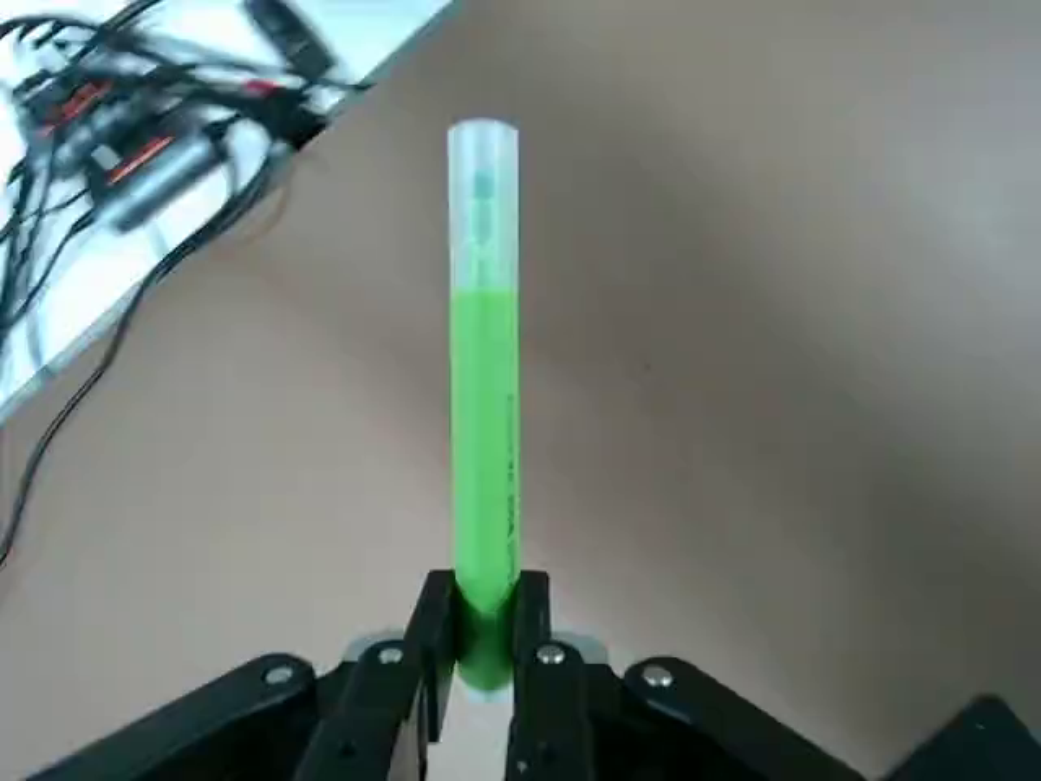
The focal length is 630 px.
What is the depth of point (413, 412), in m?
0.449
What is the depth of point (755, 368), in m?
0.442
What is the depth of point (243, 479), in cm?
44.9
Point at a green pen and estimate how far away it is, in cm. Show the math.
Pixel: (482, 145)
Edges: (483, 119), (486, 690)
Size in pixels = √((486 - 483)² + (690 - 119)²) = 571 px
Actual size ≈ 12.9 cm
Distance = focal length · actual size / size in pixels = 630 · 12.9 / 571 = 14.2 cm
